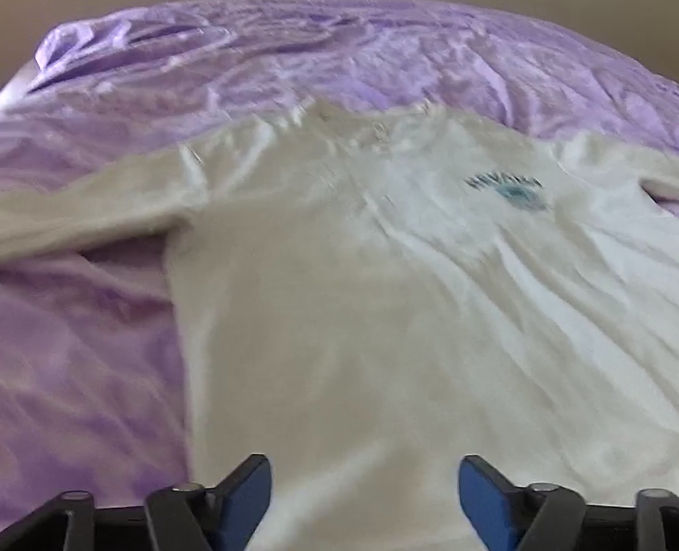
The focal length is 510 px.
I'd like the distance from the camera to the spot at 368,249.
=> 43.5cm
I'd like the distance from the camera to the purple bedspread located at 19,380.
=> 24.3cm
I'd like the distance from the camera to the spot at 219,318.
=> 32.5cm
I'd like the distance from the camera to the spot at 243,101.
=> 65.1cm
I'd like the distance from the camera to the spot at 497,23.
=> 118.3cm
